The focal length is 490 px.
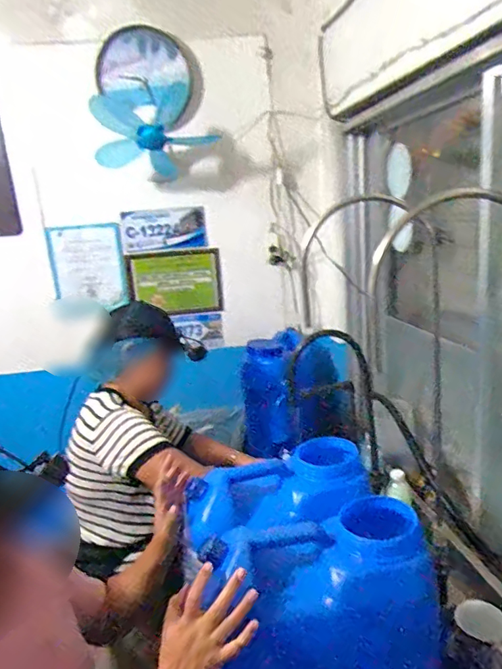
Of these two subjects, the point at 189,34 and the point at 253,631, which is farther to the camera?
the point at 189,34

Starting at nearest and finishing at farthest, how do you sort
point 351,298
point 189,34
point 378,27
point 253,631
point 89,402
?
1. point 253,631
2. point 89,402
3. point 378,27
4. point 189,34
5. point 351,298

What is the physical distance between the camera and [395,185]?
1.435 meters

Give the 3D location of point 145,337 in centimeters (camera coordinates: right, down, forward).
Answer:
(-28.0, 1.1, 131.8)

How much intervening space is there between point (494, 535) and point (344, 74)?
1325 millimetres

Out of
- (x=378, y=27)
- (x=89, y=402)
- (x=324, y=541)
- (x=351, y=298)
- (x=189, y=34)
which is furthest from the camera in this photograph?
(x=351, y=298)

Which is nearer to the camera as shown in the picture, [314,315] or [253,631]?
[253,631]

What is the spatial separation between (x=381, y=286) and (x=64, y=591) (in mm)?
1337

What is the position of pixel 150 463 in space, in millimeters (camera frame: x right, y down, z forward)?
(-223, 290, 1096)

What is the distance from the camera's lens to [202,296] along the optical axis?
177.1 centimetres

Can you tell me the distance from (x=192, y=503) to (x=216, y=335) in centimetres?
102.5

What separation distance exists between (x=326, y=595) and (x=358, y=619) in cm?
5.7

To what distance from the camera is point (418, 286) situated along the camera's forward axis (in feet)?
5.515

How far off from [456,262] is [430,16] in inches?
27.89

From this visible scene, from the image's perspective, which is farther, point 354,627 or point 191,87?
point 191,87

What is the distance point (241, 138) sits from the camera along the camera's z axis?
1.663 m

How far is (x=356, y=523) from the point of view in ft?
2.332

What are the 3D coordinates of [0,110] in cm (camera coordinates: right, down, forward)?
(-72.9, -65.0, 148.0)

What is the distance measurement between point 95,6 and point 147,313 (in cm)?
93.4

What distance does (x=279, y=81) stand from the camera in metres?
1.607

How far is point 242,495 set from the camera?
2.735 feet

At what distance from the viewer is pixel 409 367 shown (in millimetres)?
1717

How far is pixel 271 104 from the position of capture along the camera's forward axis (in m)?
1.621
